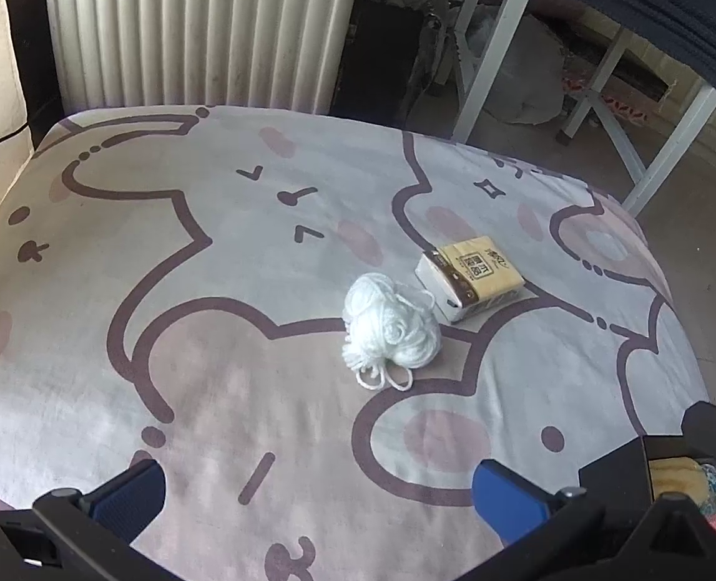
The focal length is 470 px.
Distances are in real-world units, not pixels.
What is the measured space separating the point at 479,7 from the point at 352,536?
1090mm

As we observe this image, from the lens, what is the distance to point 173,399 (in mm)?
263

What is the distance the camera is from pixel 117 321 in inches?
11.37

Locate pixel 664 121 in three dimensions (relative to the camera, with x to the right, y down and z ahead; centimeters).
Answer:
(112.3, -65.7, 136.1)

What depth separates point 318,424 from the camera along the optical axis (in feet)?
0.903

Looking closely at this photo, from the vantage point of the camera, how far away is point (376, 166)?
0.450 metres

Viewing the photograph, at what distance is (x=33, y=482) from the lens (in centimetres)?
20.9

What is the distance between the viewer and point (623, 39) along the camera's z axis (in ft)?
2.624

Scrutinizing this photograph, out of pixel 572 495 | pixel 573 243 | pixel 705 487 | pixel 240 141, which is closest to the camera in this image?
pixel 572 495

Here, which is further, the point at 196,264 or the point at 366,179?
the point at 366,179

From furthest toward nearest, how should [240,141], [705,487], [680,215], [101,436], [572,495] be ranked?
[680,215] → [240,141] → [705,487] → [101,436] → [572,495]

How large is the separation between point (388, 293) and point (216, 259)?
13.5 centimetres

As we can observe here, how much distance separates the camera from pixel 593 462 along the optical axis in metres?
0.283

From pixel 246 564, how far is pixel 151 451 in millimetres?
86

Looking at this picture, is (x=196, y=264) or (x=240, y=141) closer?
(x=196, y=264)

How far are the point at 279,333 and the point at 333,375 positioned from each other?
0.046m

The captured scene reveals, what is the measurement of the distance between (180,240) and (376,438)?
210 mm

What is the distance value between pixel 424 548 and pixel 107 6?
57.7 cm

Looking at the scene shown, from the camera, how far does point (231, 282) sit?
32.7cm

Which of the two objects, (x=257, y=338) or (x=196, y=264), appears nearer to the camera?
(x=257, y=338)

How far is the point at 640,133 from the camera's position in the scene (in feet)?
4.240

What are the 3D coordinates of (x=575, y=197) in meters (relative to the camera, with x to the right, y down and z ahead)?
(0.265, -0.120, 0.519)

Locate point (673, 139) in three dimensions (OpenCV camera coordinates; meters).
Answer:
(0.513, -0.263, 0.603)
